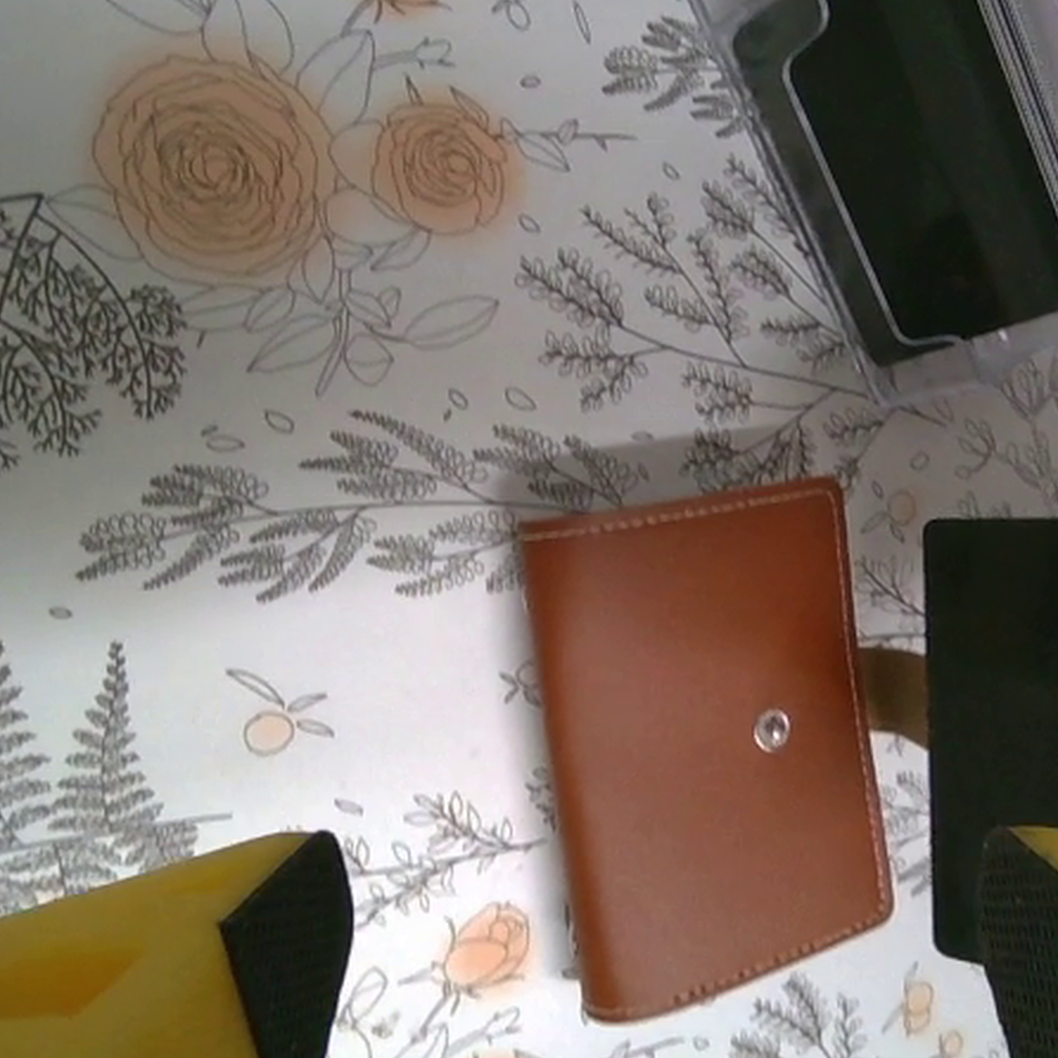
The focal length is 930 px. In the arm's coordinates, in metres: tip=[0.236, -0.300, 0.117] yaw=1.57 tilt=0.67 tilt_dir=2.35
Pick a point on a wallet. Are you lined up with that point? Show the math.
Wallet: pixel (693, 622)
Going straight down, the gripper lands at: (408, 711)
Offset right in the image ≈ 0.054 m
Offset up in the image ≈ 0.016 m
Image right, in the arm's axes = (cos(yaw), sin(yaw)) = (cos(1.57), sin(1.57)) = (0.001, 1.000)
Image up, in the arm's axes = (-sin(yaw), cos(yaw)) = (-1.000, 0.001)
Move = offset right × image right + offset up × image up = 0.054 × (0.001, 1.000) + 0.016 × (-1.000, 0.001) = (-0.016, 0.054) m
New position = tip + move = (0.236, -0.300) + (-0.016, 0.054) = (0.220, -0.246) m
Distance to move = √((-0.016)² + 0.054²) = 0.056 m
Lined up (within 0.02 m)? 0.056 ≥ 0.02, so no
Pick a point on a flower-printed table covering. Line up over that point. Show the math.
Flower-printed table covering: pixel (297, 273)
Going straight down, the gripper lands at: (408, 711)
Offset right in the image ≈ -0.020 m
Offset up in the image ≈ 0.085 m
Image right, in the arm's axes = (cos(yaw), sin(yaw)) = (cos(1.57), sin(1.57)) = (0.001, 1.000)
Image up, in the arm's axes = (-sin(yaw), cos(yaw)) = (-1.000, 0.001)
Move = offset right × image right + offset up × image up = -0.020 × (0.001, 1.000) + 0.085 × (-1.000, 0.001) = (-0.085, -0.020) m
New position = tip + move = (0.236, -0.300) + (-0.085, -0.020) = (0.151, -0.320) m
Distance to move = √((-0.085)² + (-0.020)²) = 0.087 m
Lined up before moving (within 0.02 m)? 0.087 ≥ 0.02, so no
